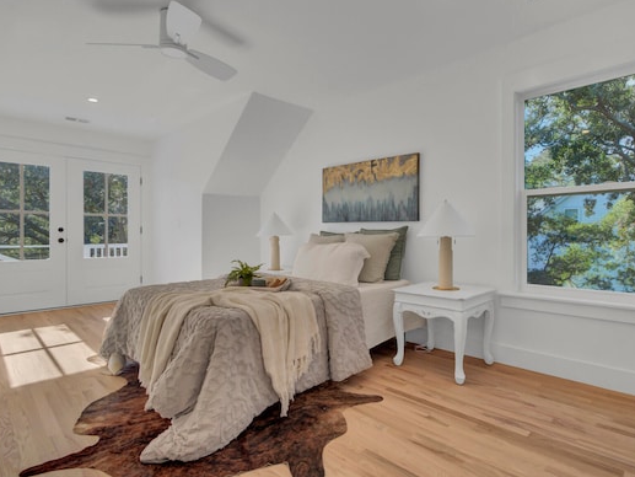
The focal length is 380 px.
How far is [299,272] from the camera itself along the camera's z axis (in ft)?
11.1

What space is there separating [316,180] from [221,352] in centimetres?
268

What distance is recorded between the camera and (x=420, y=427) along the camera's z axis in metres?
1.91

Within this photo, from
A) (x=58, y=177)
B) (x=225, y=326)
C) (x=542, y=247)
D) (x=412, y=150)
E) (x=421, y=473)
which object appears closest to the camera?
(x=421, y=473)

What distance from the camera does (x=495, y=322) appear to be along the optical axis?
2799 millimetres

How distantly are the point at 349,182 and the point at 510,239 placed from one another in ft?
5.37

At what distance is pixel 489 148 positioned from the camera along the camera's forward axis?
284cm

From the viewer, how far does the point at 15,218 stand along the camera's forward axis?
15.8 ft

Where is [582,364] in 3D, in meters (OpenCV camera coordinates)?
(1.72, 0.81, 2.39)

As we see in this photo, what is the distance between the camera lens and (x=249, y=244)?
5.01 metres

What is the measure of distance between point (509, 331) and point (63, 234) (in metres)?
5.30

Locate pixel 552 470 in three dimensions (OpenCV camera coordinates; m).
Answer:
(0.98, 0.97, 1.54)

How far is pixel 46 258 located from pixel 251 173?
284 cm

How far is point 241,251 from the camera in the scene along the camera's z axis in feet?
16.3

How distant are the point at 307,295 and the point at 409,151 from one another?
5.58 feet

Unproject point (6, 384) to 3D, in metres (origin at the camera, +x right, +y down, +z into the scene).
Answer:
(-2.00, 0.94, 2.58)

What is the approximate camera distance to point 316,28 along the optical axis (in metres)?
2.61

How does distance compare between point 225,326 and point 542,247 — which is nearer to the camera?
point 225,326

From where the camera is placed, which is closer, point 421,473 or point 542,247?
point 421,473

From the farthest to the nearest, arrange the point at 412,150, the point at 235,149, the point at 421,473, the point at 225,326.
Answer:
the point at 235,149 → the point at 412,150 → the point at 225,326 → the point at 421,473

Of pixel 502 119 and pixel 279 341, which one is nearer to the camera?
pixel 279 341

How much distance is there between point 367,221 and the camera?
145 inches

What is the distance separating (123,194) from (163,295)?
151 inches
